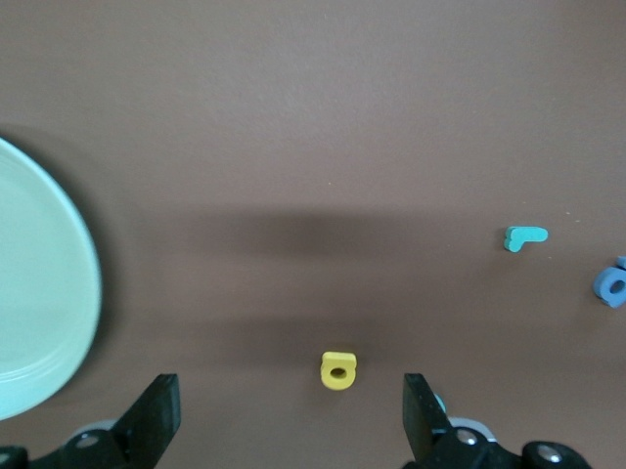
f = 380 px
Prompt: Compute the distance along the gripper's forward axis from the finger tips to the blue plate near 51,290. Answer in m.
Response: 0.089 m

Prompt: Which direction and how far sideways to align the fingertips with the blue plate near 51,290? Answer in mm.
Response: left: 167 mm

